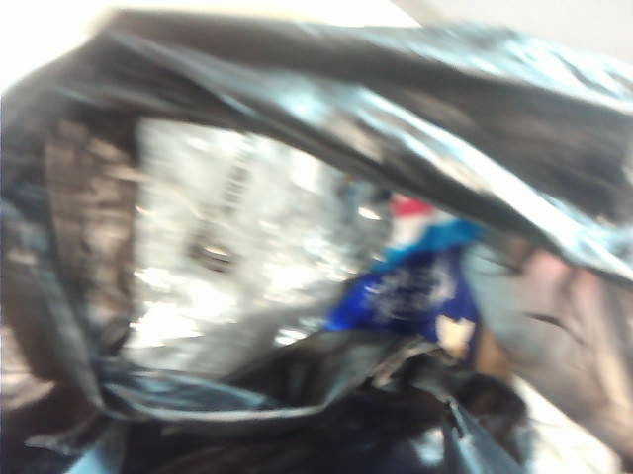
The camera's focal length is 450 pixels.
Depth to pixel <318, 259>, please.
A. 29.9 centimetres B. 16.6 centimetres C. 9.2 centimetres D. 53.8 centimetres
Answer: B
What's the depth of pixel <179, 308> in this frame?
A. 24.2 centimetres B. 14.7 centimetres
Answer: B
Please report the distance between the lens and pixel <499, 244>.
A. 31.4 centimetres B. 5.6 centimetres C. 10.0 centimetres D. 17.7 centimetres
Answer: D
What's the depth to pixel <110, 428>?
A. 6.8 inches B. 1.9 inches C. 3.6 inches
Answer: C
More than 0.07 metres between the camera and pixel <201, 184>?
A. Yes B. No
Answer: A
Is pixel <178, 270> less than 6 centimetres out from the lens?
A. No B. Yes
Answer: A
